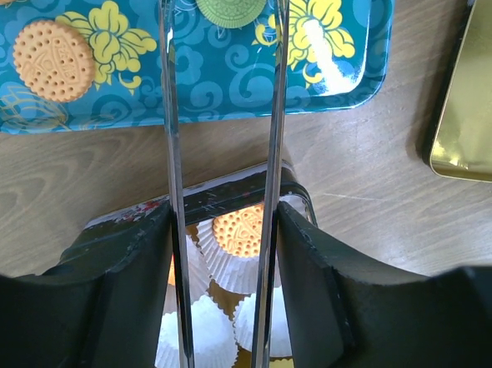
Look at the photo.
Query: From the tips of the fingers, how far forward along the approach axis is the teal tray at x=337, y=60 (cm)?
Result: 11.0cm.
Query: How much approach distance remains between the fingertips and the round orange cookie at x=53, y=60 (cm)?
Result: 9.7cm.
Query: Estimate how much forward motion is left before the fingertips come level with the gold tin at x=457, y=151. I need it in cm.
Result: 8.2cm.
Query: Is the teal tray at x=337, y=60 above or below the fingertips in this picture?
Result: Above.
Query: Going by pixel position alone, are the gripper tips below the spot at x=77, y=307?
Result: No.
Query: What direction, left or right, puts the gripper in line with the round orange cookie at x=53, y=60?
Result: Left.
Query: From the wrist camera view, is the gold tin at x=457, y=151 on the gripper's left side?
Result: No.
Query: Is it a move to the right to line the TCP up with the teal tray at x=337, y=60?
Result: Yes.
